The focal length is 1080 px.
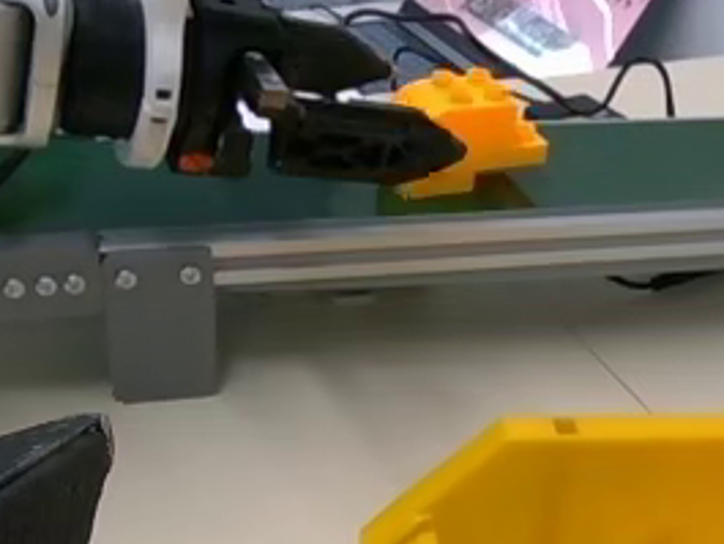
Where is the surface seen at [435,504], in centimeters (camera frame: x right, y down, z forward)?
(2.2, 6.8, 31.2)

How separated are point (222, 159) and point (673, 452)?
0.638 feet

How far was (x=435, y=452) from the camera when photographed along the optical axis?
413 millimetres

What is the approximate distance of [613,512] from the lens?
318 mm

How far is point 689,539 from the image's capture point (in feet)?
1.070

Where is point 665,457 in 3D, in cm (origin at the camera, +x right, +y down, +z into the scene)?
(8.9, 5.4, 30.9)

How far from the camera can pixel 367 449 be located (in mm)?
412

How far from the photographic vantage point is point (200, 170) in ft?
1.329

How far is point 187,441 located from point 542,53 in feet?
2.549

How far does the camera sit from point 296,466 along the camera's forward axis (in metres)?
0.402

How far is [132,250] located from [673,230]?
0.219m

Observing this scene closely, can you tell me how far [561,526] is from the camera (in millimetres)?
319

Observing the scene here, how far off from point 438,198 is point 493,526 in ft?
0.554

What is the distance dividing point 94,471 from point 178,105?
0.302 m

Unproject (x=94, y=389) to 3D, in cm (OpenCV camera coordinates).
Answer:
(-10.8, 4.8, 43.3)

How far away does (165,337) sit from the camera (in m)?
0.418

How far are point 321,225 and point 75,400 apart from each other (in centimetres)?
12.0

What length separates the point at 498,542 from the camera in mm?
320
